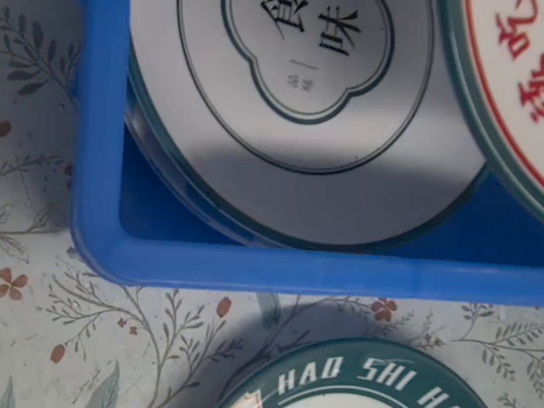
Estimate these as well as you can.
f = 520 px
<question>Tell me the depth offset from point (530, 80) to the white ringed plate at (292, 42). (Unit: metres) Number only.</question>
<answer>0.087</answer>
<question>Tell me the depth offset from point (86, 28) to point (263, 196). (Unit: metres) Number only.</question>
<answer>0.091</answer>
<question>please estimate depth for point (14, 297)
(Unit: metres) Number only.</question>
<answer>0.206</answer>
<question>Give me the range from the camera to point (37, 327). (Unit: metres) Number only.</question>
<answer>0.210</answer>
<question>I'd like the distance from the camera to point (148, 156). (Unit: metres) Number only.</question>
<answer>0.217</answer>
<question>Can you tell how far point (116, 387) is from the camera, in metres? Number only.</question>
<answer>0.224</answer>
